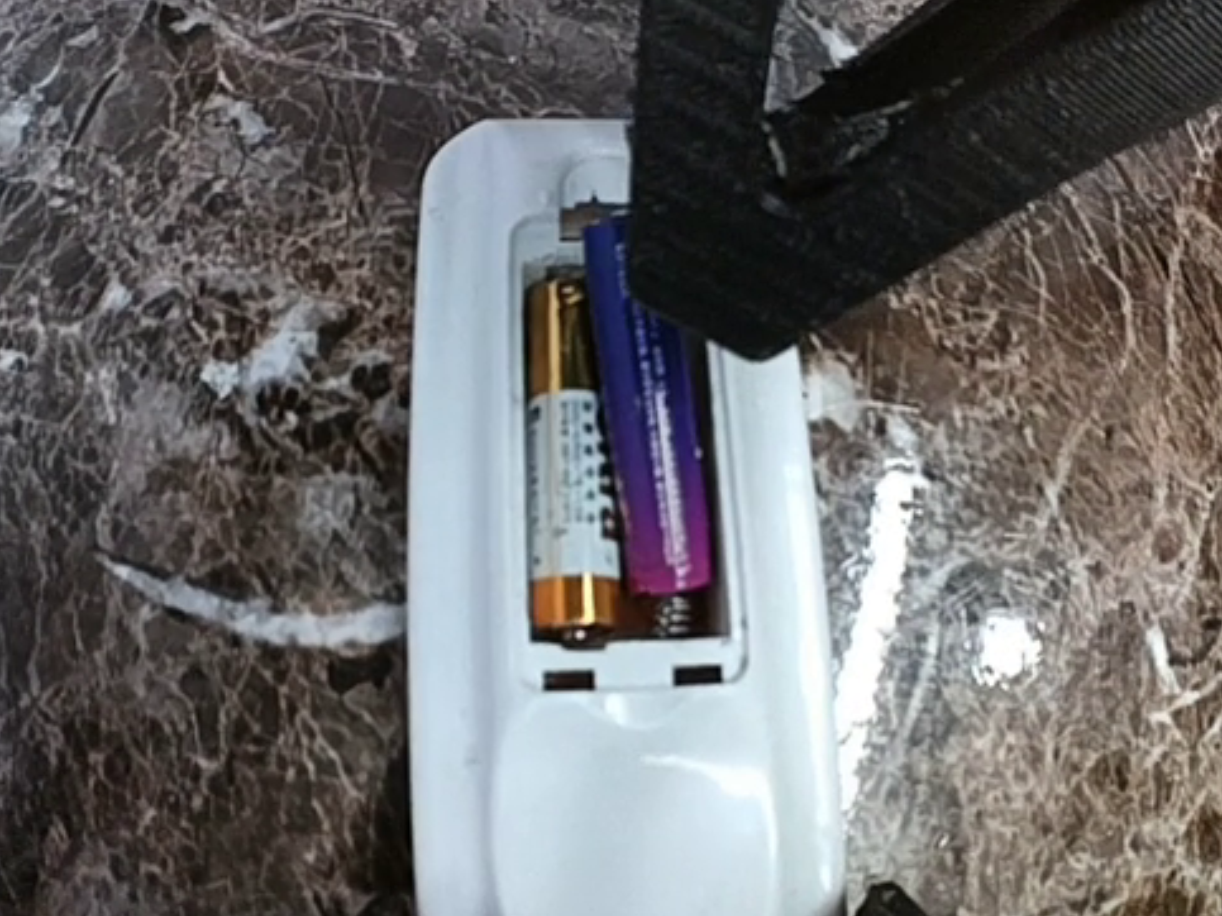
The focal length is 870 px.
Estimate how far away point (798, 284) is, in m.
0.068
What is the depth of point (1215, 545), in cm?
12.4
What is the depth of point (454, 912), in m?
0.082
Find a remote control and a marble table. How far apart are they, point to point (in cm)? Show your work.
Remote control: at (628, 838), depth ≈ 8.4 cm
Marble table: at (84, 370), depth ≈ 11.3 cm
Gap in the image plane ≈ 9.7 cm
Depth gap = 11.3 - 8.4 = 2.9 cm
Straight-line distance = √(gap in the image plane² + depth gap²) = √(9.7² + 2.9²) = 10.1 cm
